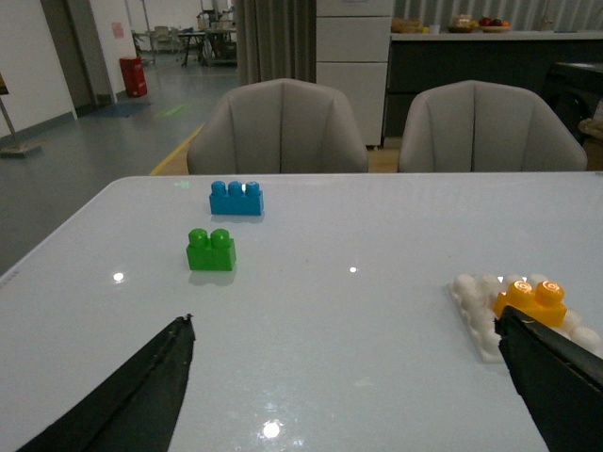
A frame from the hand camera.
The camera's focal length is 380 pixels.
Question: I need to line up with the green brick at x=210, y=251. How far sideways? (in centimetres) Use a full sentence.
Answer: The side-to-side move that centers the gripper on the green brick at x=210, y=251 is 13.5 centimeters left.

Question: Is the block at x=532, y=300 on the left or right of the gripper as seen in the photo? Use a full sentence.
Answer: To grasp the block at x=532, y=300, the jaws have to slide right.

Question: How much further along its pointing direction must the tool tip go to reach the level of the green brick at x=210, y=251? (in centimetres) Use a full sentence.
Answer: The fingertips would come level with the green brick at x=210, y=251 after a forward move of 36.6 centimeters.

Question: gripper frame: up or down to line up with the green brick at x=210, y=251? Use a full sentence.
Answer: In gripper coordinates, the vertical direction toward the green brick at x=210, y=251 is down.

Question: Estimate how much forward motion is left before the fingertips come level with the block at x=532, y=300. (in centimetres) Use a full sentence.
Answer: Along the tool axis, the block at x=532, y=300 sits beyond the tool tip by 23.3 centimeters.

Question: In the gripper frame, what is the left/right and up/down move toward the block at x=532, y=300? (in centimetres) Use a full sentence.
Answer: The in-plane displacement from the gripper axis to the block at x=532, y=300 amounts to 24.1 centimeters right and 19.7 centimeters down.

